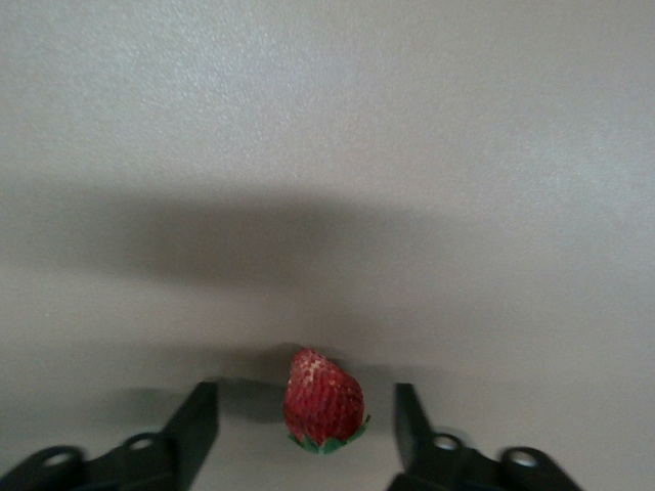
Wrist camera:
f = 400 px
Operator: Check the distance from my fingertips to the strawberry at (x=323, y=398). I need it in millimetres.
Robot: 35 millimetres
